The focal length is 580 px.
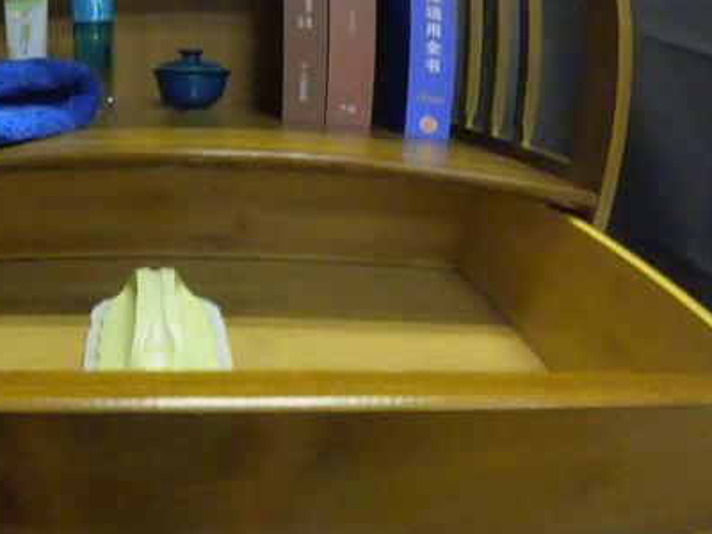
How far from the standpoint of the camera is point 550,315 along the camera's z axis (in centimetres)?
36.7

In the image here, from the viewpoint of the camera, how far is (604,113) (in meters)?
0.335

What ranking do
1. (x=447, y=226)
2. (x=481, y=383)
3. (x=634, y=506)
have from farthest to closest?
(x=447, y=226)
(x=634, y=506)
(x=481, y=383)

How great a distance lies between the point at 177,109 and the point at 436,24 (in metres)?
0.247

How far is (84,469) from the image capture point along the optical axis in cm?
10.3

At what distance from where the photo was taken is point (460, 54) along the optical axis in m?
0.512

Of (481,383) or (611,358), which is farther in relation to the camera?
(611,358)

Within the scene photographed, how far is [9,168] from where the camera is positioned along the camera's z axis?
0.850 feet

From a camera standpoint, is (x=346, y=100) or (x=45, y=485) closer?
(x=45, y=485)

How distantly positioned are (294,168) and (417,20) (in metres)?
0.251

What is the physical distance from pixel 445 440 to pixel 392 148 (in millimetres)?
285

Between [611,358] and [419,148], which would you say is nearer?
[611,358]

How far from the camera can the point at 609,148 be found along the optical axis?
0.336 m

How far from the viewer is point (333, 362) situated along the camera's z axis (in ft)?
1.064

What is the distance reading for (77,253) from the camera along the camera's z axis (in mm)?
398

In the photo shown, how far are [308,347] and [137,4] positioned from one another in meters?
0.472

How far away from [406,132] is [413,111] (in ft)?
0.074

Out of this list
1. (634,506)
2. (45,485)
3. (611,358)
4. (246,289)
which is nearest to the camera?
(45,485)

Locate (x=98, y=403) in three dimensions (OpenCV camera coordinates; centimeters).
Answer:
(-4.8, 2.9, 10.0)

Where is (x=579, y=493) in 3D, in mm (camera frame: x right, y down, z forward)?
(70, 68, 151)

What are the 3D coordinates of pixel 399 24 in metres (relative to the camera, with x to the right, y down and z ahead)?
(0.055, -0.241, 0.465)

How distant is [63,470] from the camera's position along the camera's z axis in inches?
4.02

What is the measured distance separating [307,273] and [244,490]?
0.318 meters
